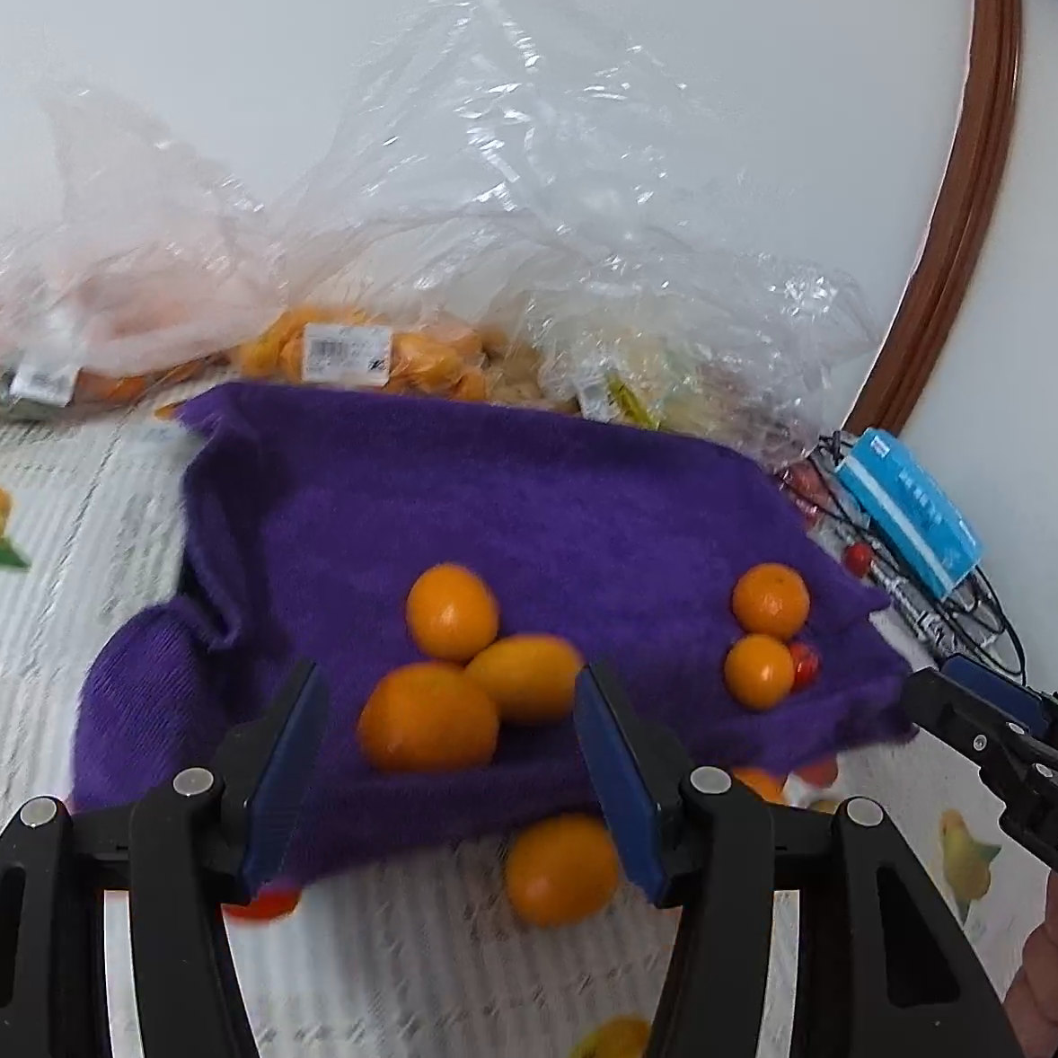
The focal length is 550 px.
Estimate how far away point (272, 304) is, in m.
0.218
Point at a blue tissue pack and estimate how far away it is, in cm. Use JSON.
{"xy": [906, 504], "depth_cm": 34.4}
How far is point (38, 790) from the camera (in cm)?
12.5
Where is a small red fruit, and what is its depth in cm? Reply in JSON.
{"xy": [806, 662], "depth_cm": 22.2}
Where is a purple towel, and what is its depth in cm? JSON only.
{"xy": [612, 540], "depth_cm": 28.7}
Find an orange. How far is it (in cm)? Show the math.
Location: (452, 613)
Opposite edges: (422, 574), (478, 652)
Span in pixels = √((478 - 422)² + (652 - 574)²) = 96 px
Physical span ≈ 3.4 cm
Distance from the camera = focal length × physical span / span in pixels = 550 × 3.4 / 96 = 19.5 cm
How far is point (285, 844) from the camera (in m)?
0.077
